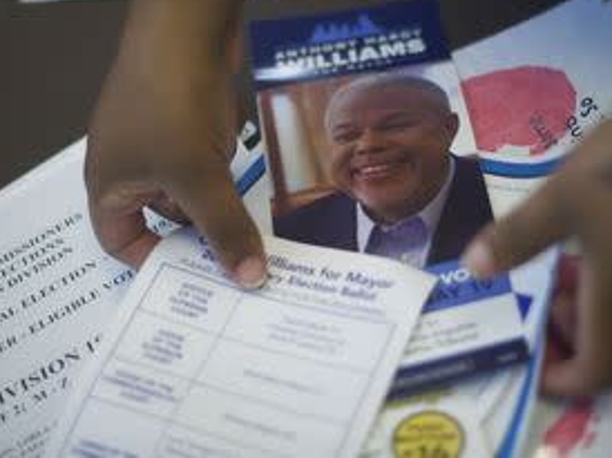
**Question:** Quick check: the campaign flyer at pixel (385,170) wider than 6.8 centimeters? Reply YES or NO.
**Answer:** YES

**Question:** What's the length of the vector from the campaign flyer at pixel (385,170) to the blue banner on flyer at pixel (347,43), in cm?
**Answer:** 9 centimeters

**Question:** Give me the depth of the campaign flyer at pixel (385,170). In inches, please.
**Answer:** 27 inches

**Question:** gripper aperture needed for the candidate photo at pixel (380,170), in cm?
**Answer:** 9 centimeters

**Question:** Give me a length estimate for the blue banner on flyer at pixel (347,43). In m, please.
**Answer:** 0.10 meters

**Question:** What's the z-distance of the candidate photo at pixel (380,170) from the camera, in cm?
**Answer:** 68 centimeters

